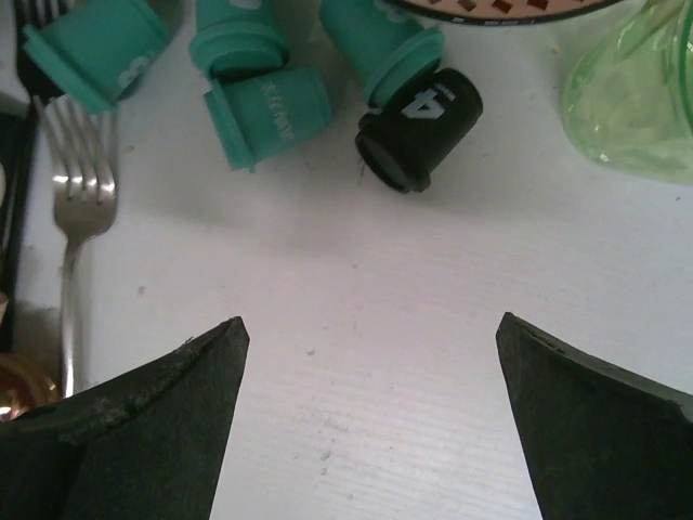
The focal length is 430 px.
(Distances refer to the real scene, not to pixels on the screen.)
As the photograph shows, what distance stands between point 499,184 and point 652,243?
0.244 ft

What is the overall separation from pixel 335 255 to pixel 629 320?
139mm

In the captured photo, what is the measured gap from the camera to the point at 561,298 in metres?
0.19

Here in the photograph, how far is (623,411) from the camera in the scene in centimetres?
7.2

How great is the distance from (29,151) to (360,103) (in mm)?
139

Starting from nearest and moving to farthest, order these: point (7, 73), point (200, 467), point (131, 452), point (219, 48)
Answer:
point (131, 452) < point (200, 467) < point (219, 48) < point (7, 73)

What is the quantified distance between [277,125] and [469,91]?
7.2cm

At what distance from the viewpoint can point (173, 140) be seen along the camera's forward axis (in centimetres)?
17.9

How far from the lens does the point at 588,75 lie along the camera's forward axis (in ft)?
0.52

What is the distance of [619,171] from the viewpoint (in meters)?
0.18

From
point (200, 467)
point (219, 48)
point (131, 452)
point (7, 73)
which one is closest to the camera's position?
point (131, 452)

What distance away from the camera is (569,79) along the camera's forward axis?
0.17 metres

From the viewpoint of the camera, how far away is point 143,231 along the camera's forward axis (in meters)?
0.19

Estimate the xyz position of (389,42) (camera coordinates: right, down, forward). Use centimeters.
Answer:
(1.4, -7.6, 14.6)

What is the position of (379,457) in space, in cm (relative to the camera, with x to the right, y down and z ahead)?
(1.6, 9.8, 21.0)

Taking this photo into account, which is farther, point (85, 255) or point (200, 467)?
point (85, 255)

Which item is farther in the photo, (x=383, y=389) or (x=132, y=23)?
(x=383, y=389)

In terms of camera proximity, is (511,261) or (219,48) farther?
(511,261)

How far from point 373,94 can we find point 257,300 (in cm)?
10.1

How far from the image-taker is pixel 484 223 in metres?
0.18

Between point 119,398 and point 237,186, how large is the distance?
12.0cm

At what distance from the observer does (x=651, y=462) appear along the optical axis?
0.06 m

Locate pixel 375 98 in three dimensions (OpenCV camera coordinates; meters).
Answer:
(0.010, -0.060, 0.155)
